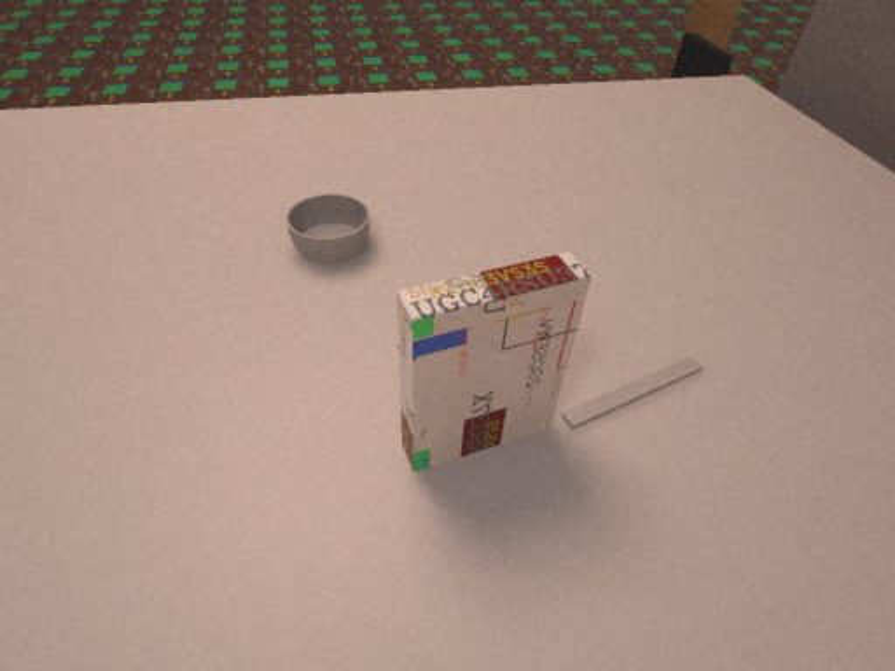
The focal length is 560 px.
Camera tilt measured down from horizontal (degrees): 45
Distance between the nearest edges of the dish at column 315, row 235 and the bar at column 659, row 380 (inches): 7.0
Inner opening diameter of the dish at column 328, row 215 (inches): 2.1
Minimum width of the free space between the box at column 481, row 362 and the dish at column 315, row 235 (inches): 5.9
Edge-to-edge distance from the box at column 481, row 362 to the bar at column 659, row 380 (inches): 0.4
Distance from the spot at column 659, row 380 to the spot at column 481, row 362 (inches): 5.3
